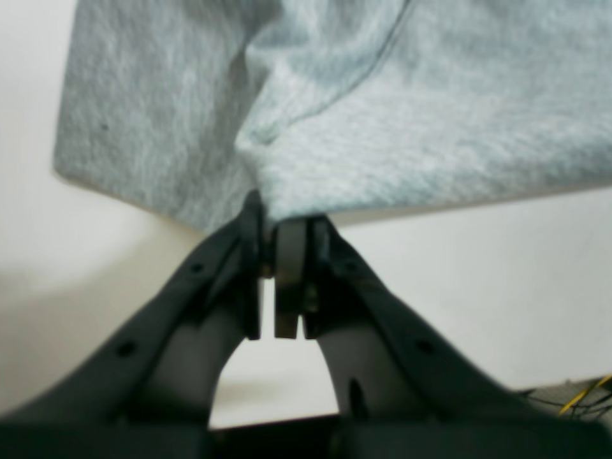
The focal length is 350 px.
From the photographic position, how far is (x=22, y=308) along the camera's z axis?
0.20m

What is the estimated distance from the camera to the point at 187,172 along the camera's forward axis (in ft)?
0.57

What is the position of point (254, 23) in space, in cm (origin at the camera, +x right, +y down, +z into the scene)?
(-2.4, -9.3, 15.7)

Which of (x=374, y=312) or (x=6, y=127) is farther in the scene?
(x=6, y=127)

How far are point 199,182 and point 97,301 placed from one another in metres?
0.10

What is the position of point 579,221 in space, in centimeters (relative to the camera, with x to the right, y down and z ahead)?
(11.9, -0.3, 16.0)

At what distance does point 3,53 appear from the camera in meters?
0.18

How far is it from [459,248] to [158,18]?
18.1cm

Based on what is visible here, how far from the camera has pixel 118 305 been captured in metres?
0.20

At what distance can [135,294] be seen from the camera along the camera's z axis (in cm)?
19.3

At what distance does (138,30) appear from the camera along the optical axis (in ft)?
0.54

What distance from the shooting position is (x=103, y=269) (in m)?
0.19

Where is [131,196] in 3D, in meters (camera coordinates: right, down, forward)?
(-0.095, -0.018, 0.180)

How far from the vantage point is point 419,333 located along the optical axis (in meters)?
0.07

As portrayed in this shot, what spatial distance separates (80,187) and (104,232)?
29 mm

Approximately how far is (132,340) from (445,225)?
14.9 centimetres

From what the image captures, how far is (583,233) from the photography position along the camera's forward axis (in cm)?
16.0

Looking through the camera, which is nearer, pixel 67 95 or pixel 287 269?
pixel 287 269

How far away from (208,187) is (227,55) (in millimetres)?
63

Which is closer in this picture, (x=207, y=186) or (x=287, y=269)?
(x=287, y=269)
